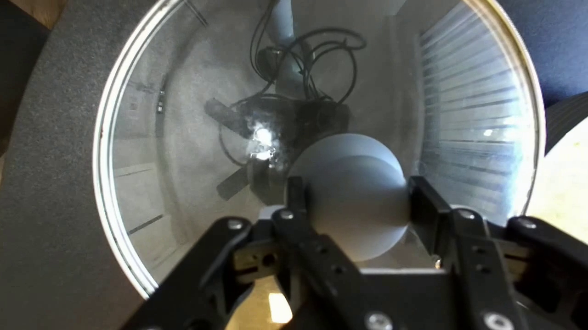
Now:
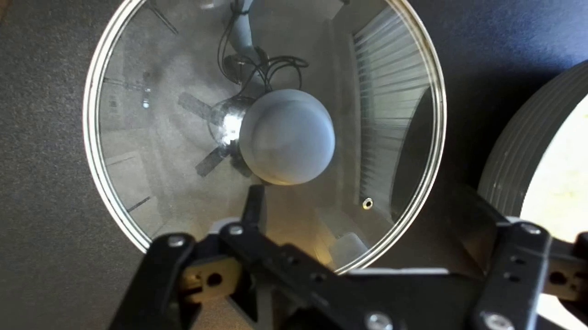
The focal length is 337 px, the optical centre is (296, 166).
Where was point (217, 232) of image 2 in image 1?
on the gripper
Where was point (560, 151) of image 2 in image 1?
[548, 175]
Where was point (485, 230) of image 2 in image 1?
on the gripper
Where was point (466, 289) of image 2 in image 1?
on the gripper
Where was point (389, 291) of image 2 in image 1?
on the gripper
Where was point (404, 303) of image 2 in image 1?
on the gripper
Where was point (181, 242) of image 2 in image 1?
on the gripper
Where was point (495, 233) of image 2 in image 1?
on the gripper
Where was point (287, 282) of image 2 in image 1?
on the gripper
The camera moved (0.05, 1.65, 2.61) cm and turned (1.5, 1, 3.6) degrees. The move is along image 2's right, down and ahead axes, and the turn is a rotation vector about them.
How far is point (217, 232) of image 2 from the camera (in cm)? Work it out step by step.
Same point in image 1: it moves with the camera, so can't triangulate
Depth ≈ 11.9 cm
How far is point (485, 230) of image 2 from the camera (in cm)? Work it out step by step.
Same point in image 1: it moves with the camera, so can't triangulate
Depth ≈ 13.1 cm
